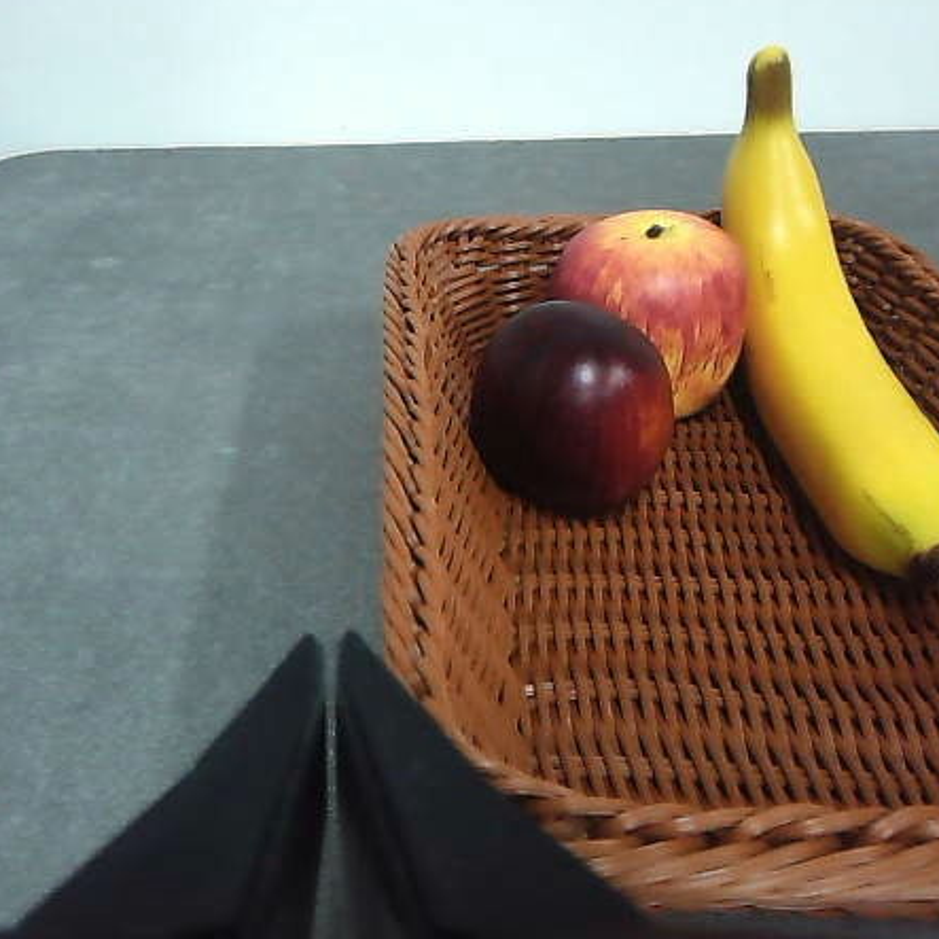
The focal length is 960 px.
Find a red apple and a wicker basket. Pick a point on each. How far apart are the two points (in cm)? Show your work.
Red apple: pixel (658, 266), depth ~ 32.4 cm
Wicker basket: pixel (747, 725), depth ~ 24.3 cm
Gap across the image ~ 13.0 cm
Depth gap = 32.4 - 24.3 = 8.1 cm
Distance = sqrt(gap across the image**2 + depth gap**2) = sqrt(13.0**2 + 8.1**2) = 15.3 cm
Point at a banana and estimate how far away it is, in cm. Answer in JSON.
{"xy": [889, 488], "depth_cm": 27.1}
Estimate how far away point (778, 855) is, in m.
0.162
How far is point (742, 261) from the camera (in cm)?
33.7
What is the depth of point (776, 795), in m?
0.225
